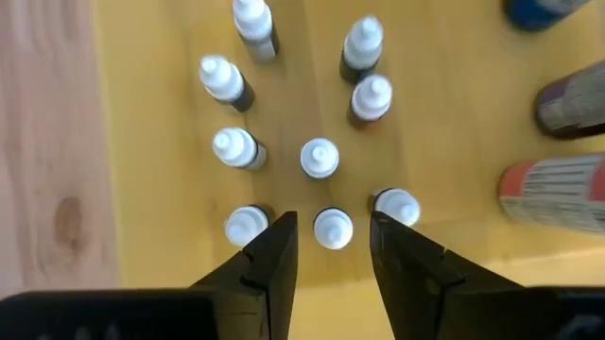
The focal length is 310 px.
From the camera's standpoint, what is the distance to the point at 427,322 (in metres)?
0.065

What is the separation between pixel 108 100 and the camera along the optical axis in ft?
0.599

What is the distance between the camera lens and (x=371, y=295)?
0.170 m

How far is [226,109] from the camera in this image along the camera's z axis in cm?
17.8

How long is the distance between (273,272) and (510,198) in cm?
14.4

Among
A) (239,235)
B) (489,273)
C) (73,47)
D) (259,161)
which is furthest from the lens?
(73,47)

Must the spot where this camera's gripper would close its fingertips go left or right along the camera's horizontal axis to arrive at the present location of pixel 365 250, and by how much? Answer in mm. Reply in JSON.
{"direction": "right", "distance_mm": 22}

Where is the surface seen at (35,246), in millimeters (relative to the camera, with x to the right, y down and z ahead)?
(-159, 44, 178)

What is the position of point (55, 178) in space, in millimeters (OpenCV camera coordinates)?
(-150, 4, 181)

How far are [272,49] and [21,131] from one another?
161 millimetres

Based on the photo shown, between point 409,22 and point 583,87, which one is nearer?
point 583,87

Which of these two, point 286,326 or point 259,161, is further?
point 259,161

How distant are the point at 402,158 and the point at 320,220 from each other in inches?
2.67

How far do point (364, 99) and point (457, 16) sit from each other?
0.096m

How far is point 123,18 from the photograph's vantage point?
18.6cm

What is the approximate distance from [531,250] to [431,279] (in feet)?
0.481

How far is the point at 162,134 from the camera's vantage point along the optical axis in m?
0.179

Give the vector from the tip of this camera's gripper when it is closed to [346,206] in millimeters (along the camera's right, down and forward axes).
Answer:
(12, 1, 64)

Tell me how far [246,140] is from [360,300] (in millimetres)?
108

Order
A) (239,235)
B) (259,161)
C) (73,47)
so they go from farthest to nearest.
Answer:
(73,47) > (259,161) > (239,235)

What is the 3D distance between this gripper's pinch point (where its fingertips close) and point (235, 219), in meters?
0.047

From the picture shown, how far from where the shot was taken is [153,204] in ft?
0.582

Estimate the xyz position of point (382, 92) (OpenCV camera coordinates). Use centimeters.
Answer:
(3.2, -3.4, 13.1)

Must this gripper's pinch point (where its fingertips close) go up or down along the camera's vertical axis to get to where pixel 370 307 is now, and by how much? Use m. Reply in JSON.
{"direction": "down", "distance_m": 0.057}

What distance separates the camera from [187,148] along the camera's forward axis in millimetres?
178

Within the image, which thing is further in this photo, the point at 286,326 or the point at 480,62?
the point at 480,62

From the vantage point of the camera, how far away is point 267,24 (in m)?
0.145
